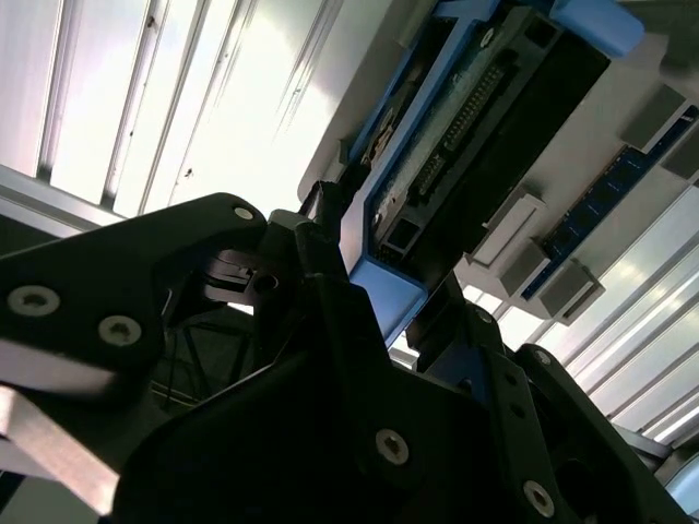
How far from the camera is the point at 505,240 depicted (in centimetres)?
27.4

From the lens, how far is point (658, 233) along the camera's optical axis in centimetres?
28.7

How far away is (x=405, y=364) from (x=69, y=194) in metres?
0.268

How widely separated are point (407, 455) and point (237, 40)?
233 millimetres

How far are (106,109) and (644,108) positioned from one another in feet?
1.000

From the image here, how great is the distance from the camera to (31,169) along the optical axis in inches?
10.50

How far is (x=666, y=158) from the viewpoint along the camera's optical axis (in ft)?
0.827

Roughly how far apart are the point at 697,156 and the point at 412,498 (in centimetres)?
27.0

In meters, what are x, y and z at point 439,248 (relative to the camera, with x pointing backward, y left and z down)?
(-0.115, -0.024, -0.003)

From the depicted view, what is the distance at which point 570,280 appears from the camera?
11.27 inches

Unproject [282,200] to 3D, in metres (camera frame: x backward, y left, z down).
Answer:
(-0.279, 0.042, -0.038)

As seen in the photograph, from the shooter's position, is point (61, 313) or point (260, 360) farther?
point (260, 360)

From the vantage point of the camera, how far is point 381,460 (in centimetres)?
6.0

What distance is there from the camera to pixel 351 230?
0.449 feet

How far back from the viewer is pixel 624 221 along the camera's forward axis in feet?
0.905

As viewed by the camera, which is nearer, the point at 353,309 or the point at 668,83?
the point at 353,309

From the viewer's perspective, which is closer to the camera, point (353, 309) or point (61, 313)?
point (61, 313)

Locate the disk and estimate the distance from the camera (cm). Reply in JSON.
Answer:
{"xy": [481, 109], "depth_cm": 10.0}
